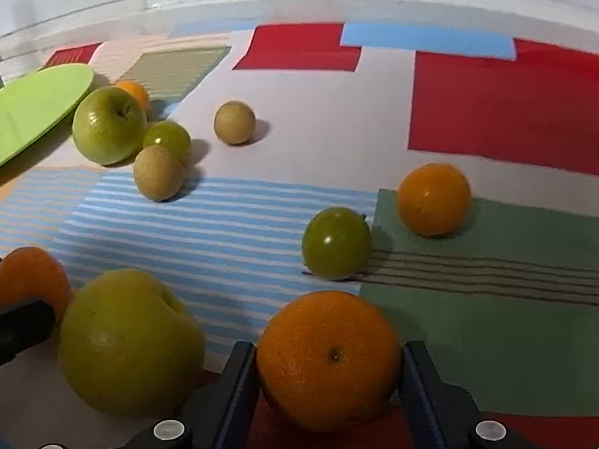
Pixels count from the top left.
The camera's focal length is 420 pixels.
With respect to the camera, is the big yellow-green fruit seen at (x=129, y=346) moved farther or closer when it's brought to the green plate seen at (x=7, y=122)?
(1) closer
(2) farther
(2) farther

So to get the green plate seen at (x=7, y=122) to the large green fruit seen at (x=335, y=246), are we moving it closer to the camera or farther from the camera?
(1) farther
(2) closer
(2) closer

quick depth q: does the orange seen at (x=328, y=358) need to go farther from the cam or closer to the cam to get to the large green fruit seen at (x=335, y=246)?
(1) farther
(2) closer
(1) farther

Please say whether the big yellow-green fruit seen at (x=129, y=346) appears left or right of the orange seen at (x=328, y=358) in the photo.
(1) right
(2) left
(2) left

